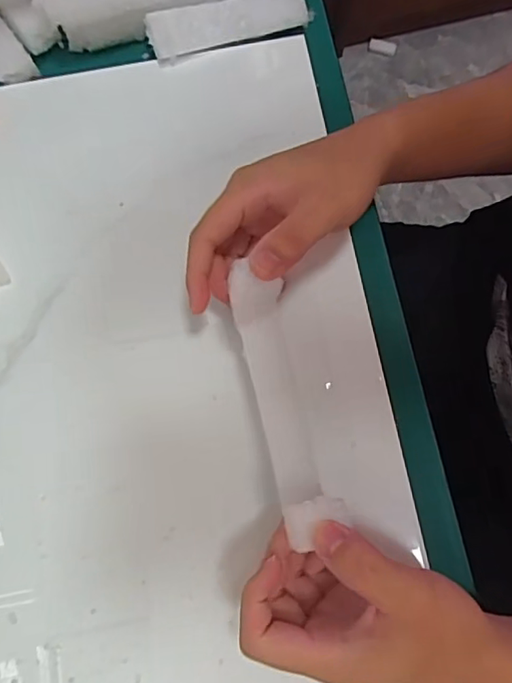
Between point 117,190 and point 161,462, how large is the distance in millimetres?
191

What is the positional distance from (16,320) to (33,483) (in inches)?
4.26

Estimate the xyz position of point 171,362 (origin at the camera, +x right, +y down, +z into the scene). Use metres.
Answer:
(-0.054, 0.014, 0.354)

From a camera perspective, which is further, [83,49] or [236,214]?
[83,49]

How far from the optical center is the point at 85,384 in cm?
35.3

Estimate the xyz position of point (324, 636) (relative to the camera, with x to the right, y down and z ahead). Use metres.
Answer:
(0.033, 0.140, 0.248)

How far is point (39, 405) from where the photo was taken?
351 millimetres

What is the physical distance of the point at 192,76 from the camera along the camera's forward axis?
403mm

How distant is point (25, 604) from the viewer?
1.075 feet

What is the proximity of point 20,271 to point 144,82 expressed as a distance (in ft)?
0.543

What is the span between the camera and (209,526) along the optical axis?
328 millimetres

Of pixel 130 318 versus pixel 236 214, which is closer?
pixel 236 214

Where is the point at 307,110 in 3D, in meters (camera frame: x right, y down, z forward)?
(0.040, -0.171, 0.401)

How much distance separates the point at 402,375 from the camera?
1.163 ft

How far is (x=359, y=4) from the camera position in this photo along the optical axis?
1.109 metres

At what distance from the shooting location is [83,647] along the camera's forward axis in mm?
317

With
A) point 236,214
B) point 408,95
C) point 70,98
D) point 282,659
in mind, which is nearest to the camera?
point 282,659

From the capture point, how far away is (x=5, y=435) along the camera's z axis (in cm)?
34.8

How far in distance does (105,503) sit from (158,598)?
0.215 feet

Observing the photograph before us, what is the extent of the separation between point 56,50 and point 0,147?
0.086 m

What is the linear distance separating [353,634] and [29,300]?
0.937 ft

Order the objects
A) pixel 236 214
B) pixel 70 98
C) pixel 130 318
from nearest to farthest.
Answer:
pixel 236 214
pixel 130 318
pixel 70 98

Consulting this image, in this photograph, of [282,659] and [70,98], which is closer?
[282,659]
